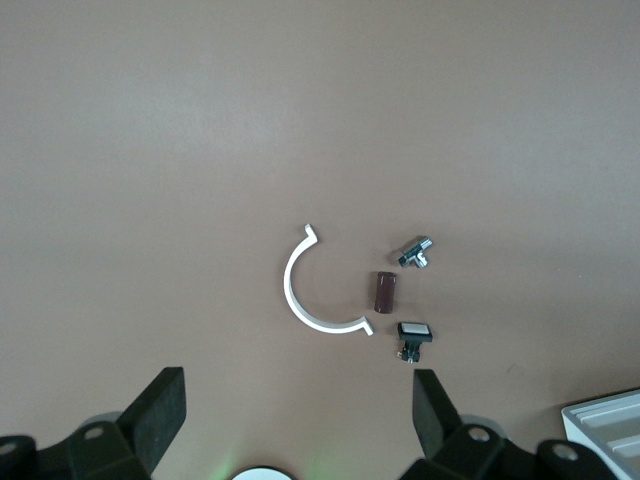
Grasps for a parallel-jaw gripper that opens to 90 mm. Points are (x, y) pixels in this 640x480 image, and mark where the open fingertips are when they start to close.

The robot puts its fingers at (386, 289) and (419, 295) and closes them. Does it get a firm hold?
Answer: No

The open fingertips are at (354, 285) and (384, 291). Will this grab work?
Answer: No

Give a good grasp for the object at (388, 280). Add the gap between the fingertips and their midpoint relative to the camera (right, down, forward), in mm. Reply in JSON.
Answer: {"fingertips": [[368, 289], [399, 292]], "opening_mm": 48, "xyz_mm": [96, 74, 616]}

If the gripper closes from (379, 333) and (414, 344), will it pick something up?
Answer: No

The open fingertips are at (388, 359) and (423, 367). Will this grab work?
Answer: No

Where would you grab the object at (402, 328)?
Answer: [[386, 334], [438, 336]]

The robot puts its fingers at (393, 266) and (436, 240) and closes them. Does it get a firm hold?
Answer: Yes

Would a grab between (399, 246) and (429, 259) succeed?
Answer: Yes

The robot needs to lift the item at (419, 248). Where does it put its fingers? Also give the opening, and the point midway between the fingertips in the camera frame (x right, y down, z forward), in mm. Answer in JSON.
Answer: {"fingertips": [[405, 240], [428, 267]], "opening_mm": 57, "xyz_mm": [146, 15, 604]}

